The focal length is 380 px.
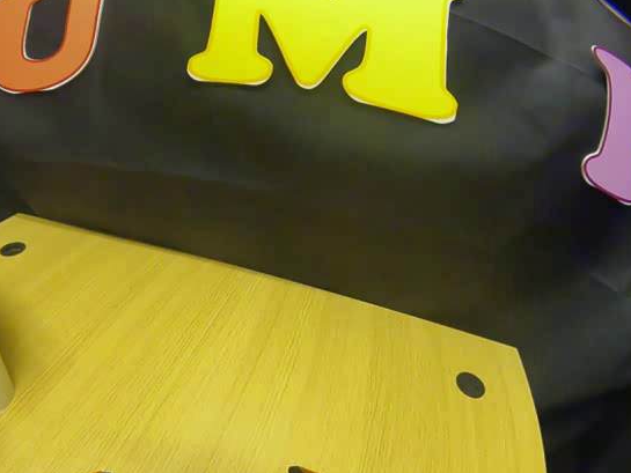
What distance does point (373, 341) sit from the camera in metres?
0.567

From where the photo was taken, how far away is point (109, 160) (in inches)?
22.32

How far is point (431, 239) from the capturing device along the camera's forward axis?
575 millimetres

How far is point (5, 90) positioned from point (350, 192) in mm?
690

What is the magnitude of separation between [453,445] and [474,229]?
35.1 cm

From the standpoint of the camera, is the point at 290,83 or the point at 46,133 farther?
the point at 46,133

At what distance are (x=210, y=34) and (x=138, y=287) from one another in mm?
469

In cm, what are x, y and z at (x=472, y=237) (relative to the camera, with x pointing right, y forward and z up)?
(25.2, 56.0, 1.0)

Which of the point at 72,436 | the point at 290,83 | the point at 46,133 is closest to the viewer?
the point at 72,436

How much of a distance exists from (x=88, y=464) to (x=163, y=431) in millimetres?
95

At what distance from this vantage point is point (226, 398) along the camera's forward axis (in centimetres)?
38.9

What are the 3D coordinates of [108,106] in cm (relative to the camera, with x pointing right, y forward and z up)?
(-31.5, 52.2, 26.4)

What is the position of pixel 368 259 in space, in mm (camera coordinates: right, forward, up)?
(88, 614, -40)

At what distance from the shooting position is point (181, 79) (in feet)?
1.616

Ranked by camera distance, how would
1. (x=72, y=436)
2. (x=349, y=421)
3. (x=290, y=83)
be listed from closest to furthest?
(x=72, y=436) < (x=349, y=421) < (x=290, y=83)

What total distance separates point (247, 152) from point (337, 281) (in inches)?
11.30

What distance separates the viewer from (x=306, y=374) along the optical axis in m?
0.463

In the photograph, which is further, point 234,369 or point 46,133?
point 46,133

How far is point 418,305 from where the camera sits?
2.123ft

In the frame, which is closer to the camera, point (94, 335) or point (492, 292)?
point (94, 335)

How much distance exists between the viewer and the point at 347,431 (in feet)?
1.295

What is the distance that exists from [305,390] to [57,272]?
48.2cm

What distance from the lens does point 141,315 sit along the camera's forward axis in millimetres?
490
